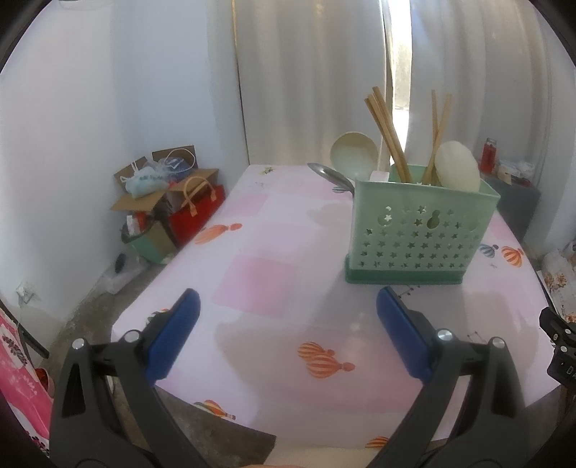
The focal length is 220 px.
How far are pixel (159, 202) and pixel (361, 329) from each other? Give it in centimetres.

105.0 centimeters

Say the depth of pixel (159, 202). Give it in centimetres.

94.7 centimeters

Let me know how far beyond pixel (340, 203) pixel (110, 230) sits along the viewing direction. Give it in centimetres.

52.2 centimeters

